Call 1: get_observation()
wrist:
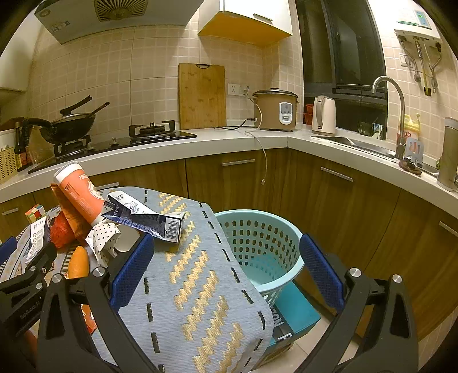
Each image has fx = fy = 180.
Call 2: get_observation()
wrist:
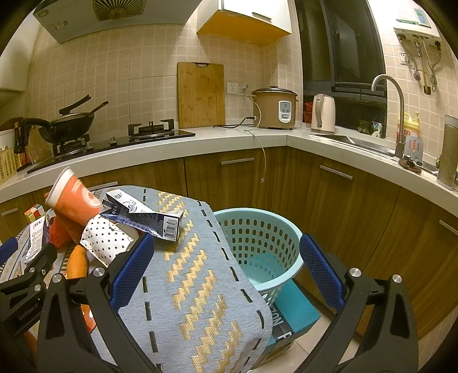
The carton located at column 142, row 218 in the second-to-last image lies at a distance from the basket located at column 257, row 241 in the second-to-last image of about 34.6 cm.
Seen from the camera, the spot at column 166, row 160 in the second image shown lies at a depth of 53.0 cm.
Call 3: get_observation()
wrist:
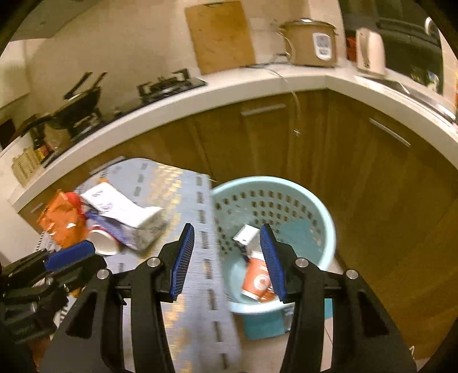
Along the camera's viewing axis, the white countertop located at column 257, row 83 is 40.7 cm out.
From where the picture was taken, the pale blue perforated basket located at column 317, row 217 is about 28.4 cm away.
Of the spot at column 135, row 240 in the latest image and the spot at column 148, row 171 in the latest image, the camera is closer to the spot at column 135, row 240 in the latest image.
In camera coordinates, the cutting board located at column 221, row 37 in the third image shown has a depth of 69.4 cm.
